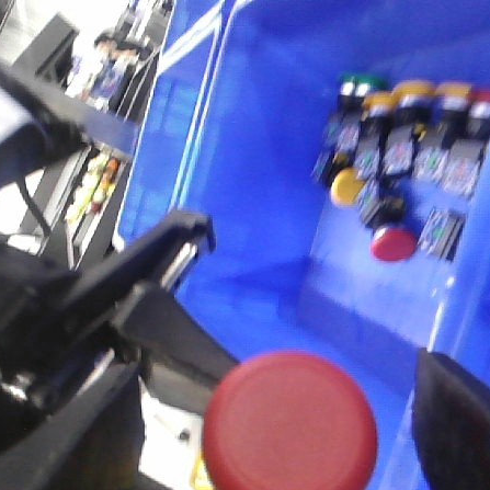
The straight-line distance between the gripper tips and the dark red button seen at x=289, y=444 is 0.015 m.
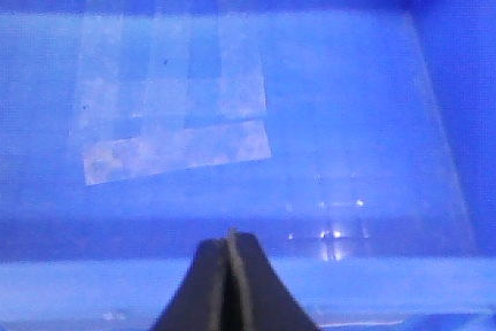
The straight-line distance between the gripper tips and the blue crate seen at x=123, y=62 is 0.320 m.
